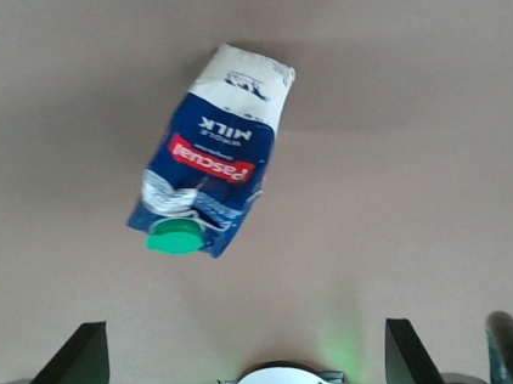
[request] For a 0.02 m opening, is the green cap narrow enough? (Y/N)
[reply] N
